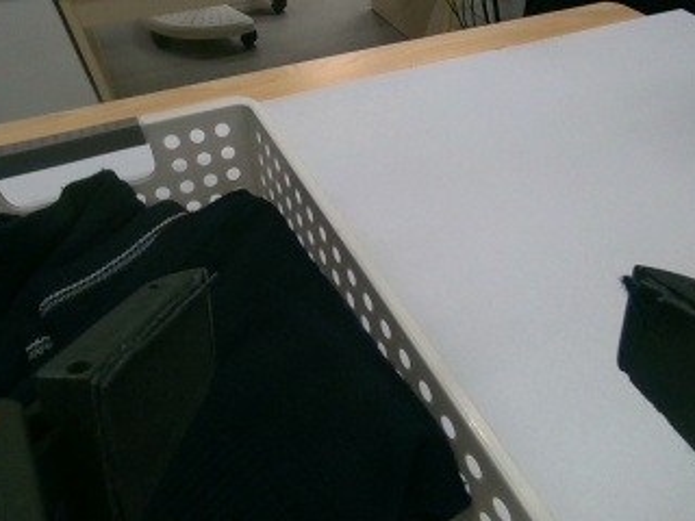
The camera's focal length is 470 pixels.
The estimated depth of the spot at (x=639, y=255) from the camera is 0.306 m.
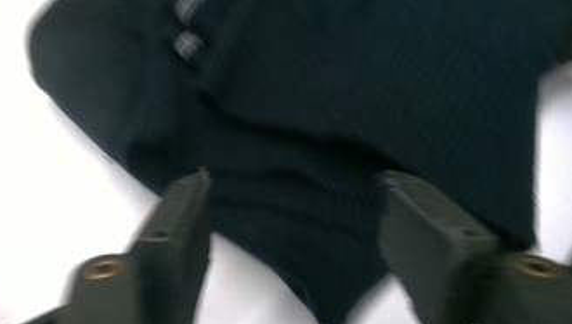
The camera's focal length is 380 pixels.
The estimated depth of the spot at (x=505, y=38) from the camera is 0.193 m.
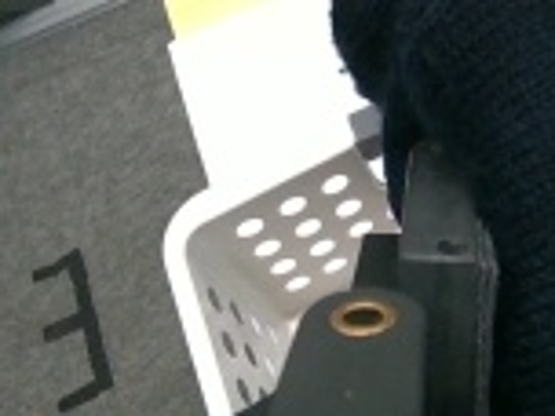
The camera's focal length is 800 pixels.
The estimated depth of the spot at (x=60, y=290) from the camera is 1.067 m.
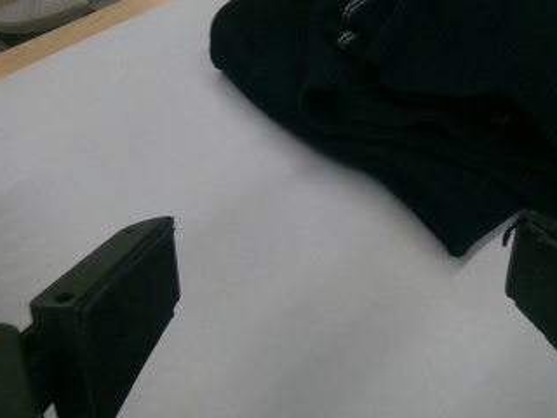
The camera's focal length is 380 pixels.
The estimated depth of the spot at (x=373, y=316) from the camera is 0.173 m.
